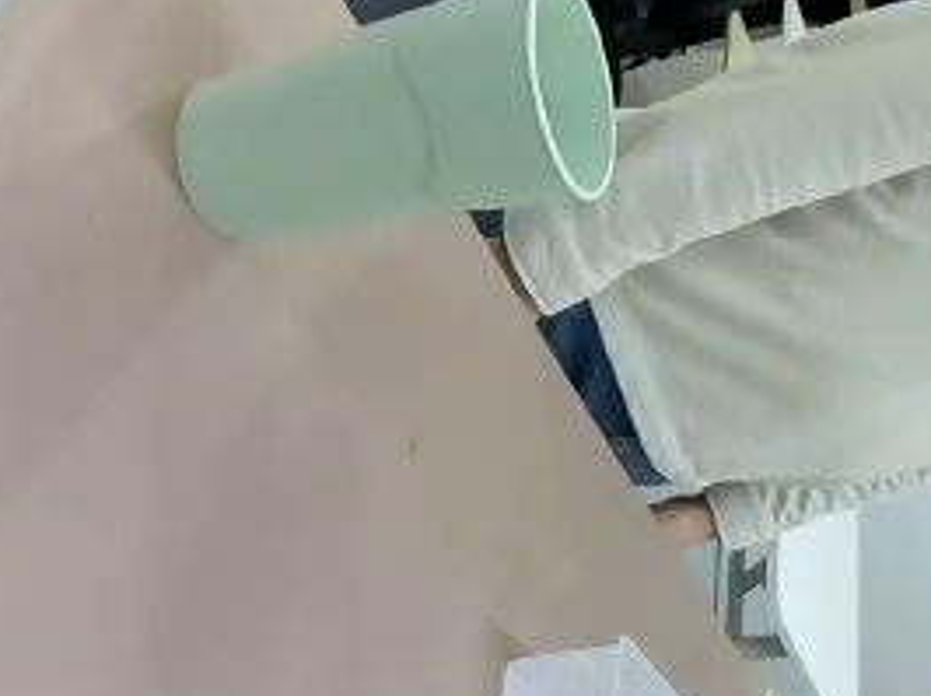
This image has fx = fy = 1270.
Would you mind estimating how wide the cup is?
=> 0.073 metres
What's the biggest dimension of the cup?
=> 0.175 metres
